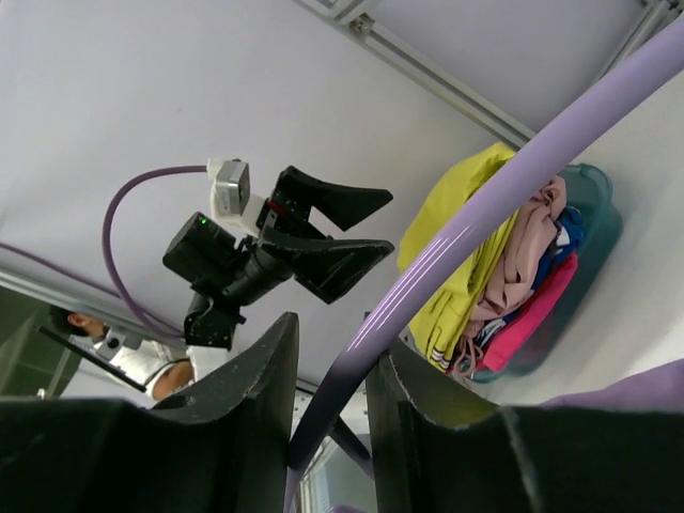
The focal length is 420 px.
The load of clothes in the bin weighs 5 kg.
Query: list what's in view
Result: A purple tube close to the camera, black gripper fingers, another robot arm with a black gripper, a teal bin of folded clothes, a white surface, metal framing and a person in the background.
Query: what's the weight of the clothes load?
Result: 5 kg
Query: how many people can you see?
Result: One person
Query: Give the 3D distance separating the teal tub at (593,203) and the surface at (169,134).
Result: About 26.9 in, straight-line.
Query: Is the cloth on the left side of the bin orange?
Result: No, the cloth on that side of the bin is yellow.
